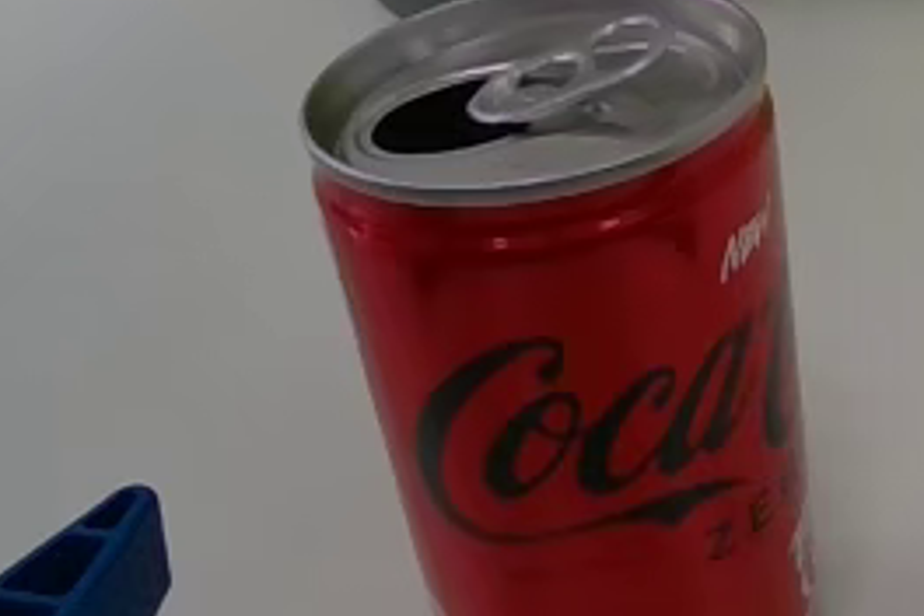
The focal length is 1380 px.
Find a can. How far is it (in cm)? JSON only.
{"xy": [561, 271], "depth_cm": 13.4}
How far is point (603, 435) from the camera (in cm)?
14.3
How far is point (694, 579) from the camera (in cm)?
15.6
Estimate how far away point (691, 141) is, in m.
0.135
